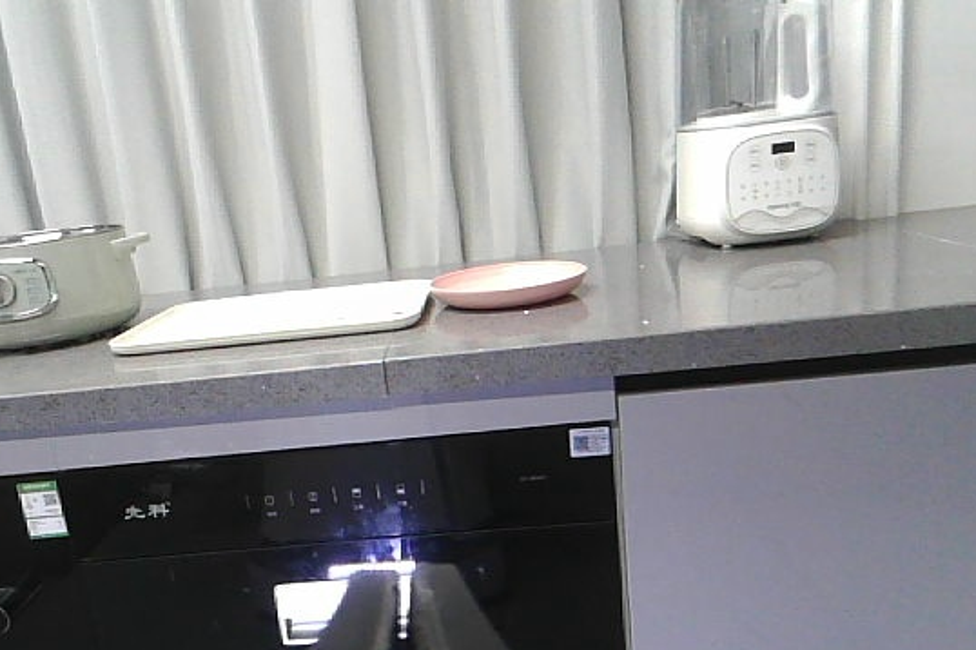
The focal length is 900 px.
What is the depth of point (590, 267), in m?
1.287
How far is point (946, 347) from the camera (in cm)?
85.5
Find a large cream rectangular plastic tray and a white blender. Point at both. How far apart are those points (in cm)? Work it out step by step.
Large cream rectangular plastic tray: pixel (363, 316), depth ≈ 109.8 cm
White blender: pixel (759, 122), depth ≈ 121.7 cm
Gap in the image plane ≈ 59.3 cm
Depth gap = 121.7 - 109.8 = 11.9 cm
Distance = sqrt(gap in the image plane^2 + depth gap^2) = sqrt(59.3^2 + 11.9^2) = 60.5 cm
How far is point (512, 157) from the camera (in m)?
1.437
